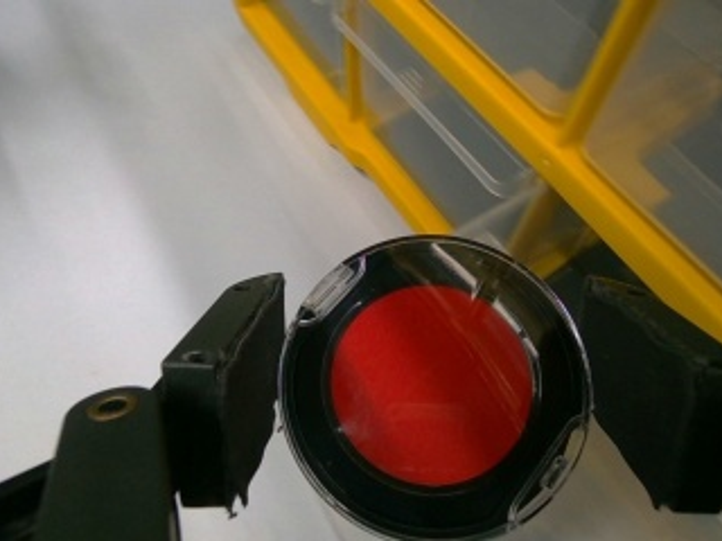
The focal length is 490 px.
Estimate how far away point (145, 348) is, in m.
0.235
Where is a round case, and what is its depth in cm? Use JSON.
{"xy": [436, 384], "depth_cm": 8.2}
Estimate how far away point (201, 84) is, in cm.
31.5
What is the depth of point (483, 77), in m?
0.155
